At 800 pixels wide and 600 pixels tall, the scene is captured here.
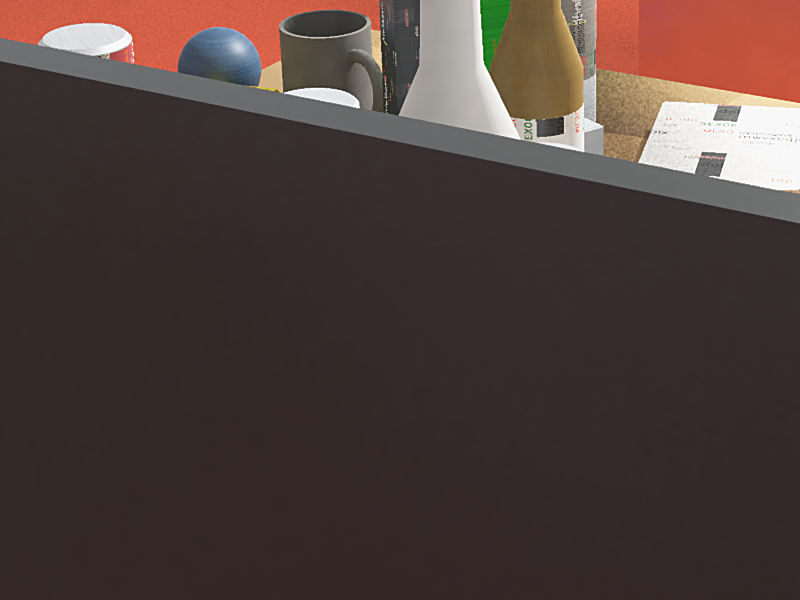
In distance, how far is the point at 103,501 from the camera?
32.81 inches

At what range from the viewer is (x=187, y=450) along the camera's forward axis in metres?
0.795

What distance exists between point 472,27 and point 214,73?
2.108 ft

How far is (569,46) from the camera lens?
134.1cm

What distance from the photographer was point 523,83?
1334mm

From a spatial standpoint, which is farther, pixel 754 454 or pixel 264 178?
pixel 264 178

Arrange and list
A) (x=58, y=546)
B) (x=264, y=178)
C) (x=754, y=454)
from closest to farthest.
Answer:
(x=754, y=454) < (x=264, y=178) < (x=58, y=546)

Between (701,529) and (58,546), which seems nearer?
(701,529)

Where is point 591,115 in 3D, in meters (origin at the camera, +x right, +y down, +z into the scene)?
(0.147, -0.142, 1.646)

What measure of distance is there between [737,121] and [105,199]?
2.955 feet

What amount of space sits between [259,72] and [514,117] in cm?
39.8

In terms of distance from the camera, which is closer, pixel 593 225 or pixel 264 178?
pixel 593 225

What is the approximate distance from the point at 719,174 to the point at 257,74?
0.398 meters

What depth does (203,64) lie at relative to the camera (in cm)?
167.0

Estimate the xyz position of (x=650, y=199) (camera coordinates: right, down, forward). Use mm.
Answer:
(75, -30, 638)

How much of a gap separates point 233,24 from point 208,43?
91.72 inches

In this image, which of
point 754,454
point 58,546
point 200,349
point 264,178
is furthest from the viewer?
point 58,546

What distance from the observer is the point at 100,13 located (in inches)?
160.18

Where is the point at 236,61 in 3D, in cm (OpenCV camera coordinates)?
(-12.8, -18.6, 167.2)

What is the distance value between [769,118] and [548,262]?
96.0cm

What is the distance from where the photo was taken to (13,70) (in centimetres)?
76.9

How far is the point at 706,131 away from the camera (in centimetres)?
157.4

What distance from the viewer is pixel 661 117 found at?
5.260 feet
